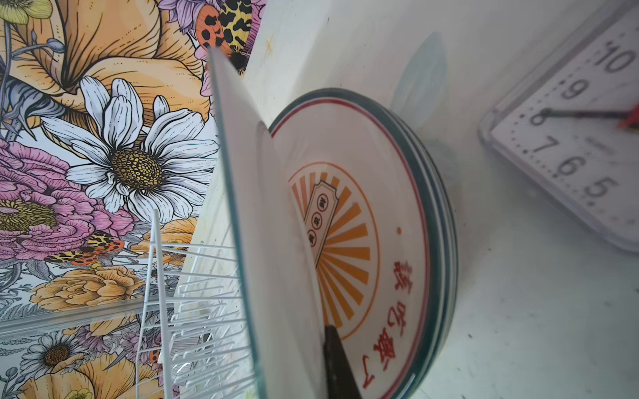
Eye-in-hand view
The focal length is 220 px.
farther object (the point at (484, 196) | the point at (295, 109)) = point at (295, 109)
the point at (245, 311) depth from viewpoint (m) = 0.055
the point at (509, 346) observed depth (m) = 0.102
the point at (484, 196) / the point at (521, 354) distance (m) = 0.068
